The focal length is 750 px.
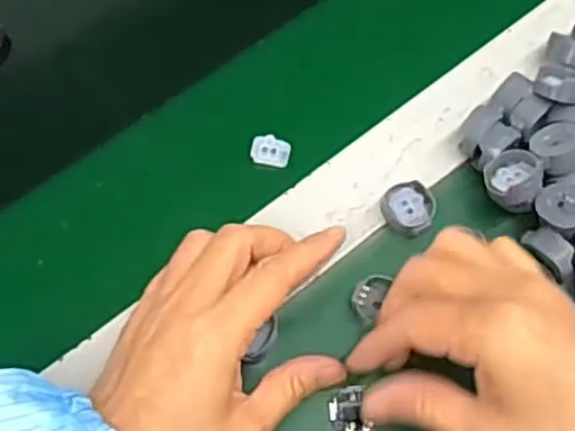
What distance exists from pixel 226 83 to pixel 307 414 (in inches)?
7.61

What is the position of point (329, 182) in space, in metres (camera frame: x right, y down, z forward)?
(0.023, -0.018, 0.416)

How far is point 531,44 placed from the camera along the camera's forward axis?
45.1 centimetres

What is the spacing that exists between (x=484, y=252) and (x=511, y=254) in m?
0.020

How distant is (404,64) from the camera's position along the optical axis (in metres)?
0.461

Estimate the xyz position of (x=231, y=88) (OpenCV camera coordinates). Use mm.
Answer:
(-33, -75, 442)

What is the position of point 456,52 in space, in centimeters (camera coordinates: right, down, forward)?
(10.5, -10.2, 46.2)

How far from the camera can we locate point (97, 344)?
38.5 centimetres

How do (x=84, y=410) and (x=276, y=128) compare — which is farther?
(x=276, y=128)

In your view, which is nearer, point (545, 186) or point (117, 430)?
point (117, 430)

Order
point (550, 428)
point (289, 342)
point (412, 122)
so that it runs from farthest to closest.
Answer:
1. point (412, 122)
2. point (289, 342)
3. point (550, 428)

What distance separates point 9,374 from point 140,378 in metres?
0.053

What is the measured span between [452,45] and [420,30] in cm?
2.3

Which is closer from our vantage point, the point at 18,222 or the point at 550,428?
the point at 550,428

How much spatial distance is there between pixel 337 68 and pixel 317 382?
0.639 feet

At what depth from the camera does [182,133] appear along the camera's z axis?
0.437 meters

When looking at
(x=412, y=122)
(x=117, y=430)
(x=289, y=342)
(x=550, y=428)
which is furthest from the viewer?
(x=412, y=122)

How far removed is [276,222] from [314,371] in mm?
85

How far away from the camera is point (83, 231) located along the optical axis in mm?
426

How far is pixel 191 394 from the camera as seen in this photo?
318 millimetres

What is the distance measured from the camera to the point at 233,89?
441mm

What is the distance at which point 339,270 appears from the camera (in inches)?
15.64

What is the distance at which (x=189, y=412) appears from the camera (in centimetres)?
31.6
